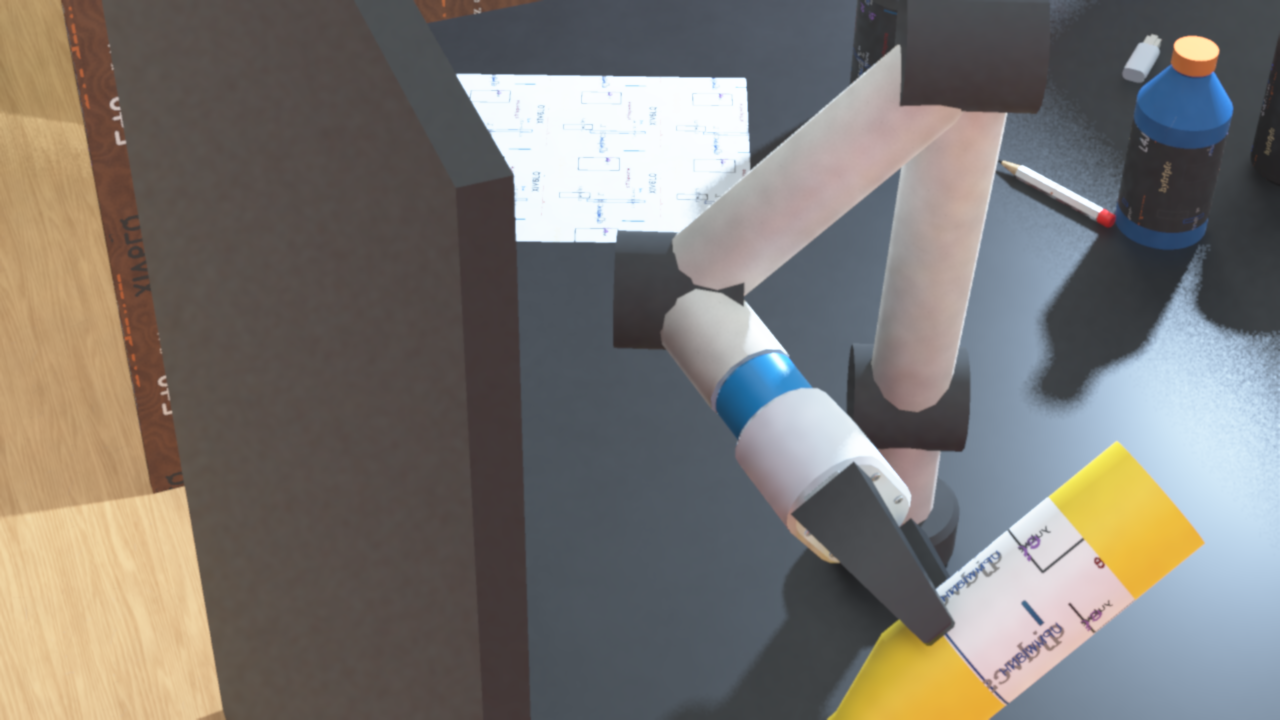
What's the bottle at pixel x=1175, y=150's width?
0.07 metres, roughly.
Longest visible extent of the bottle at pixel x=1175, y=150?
0.16 metres or so.
